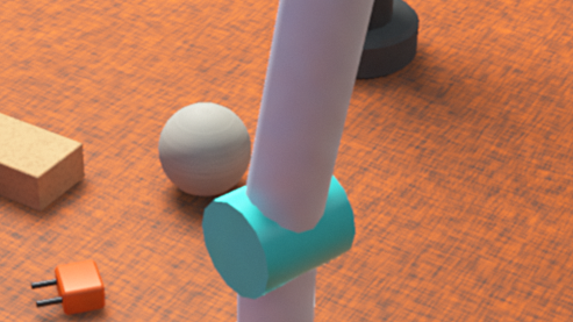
Judging by depth only, is the plug seen at 74,287 nearer to the viewer than the point at 286,165?
Answer:
no
Distance of the point at 422,107 from the lens? No need to be exact. Reply in plain English.
Answer:
110 centimetres from the camera.
What's the camera depth reading for the point at 64,97? No need to be exact. Reply in plain English.
Answer:
About 110 centimetres from the camera.
Order the box seen at 15,159 and the point at 313,13 by distance to the camera: which is closest? Reply in plain English.
Answer:
The point at 313,13 is nearer the lens.
